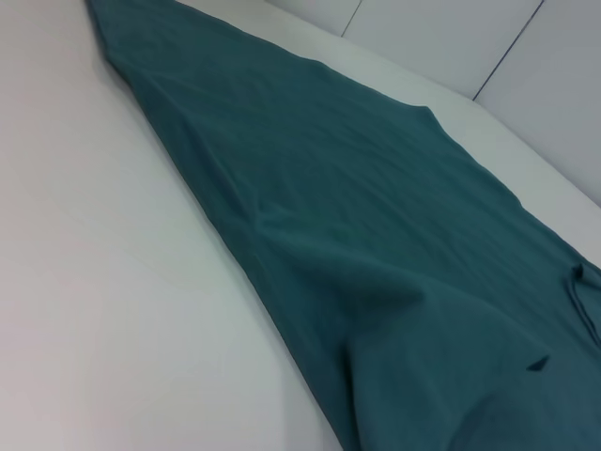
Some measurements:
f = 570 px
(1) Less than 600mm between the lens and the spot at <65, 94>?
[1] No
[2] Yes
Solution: [2]
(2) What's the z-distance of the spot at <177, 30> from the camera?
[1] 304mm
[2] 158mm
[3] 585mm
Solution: [3]
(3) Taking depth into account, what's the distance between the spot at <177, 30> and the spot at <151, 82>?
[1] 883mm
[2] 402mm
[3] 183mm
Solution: [3]
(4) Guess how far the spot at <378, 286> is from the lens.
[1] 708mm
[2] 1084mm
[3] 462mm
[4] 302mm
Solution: [4]
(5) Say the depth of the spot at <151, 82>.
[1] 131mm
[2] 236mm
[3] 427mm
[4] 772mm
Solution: [3]
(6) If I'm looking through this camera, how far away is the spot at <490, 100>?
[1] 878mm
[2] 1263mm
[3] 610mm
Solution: [2]
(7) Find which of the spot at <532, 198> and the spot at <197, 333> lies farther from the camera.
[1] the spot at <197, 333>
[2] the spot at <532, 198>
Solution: [2]
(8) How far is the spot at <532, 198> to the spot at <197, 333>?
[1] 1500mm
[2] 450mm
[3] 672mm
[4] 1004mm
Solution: [3]
